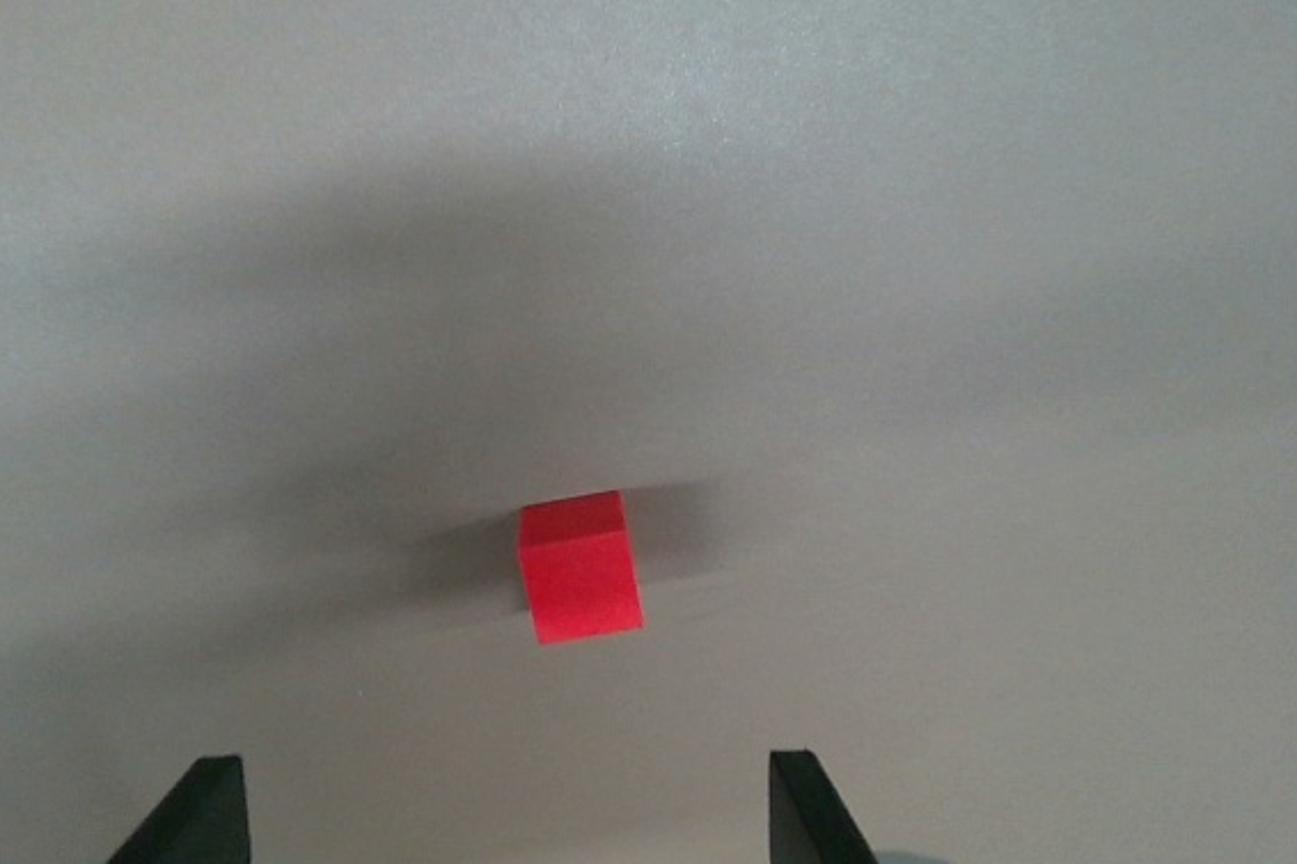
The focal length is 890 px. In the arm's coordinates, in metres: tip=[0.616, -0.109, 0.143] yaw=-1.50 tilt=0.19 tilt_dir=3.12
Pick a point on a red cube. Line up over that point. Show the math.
Red cube: at (576, 558)
Spot straight below the gripper: (540, 488)
Error right in the picture ≈ 0.012 m
Error up in the picture ≈ -0.012 m
Picture right, in the arm's axes = (cos(yaw), sin(yaw)) = (cos(-1.50), sin(-1.50)) = (0.071, -0.997)
Picture up, in the arm's axes = (-sin(yaw), cos(yaw)) = (0.997, 0.071)
Move = error right × picture right + error up × picture up = 0.012 × (0.071, -0.997) + (-0.012) × (0.997, 0.071) = (-0.011, -0.013) m
New position = tip + move = (0.616, -0.109) + (-0.011, -0.013) = (0.605, -0.122) m
Distance to move = √((-0.011)² + (-0.013)²) = 0.017 m
Lined up to begin with (within 0.02 m)? 0.017 < 0.02, so yes
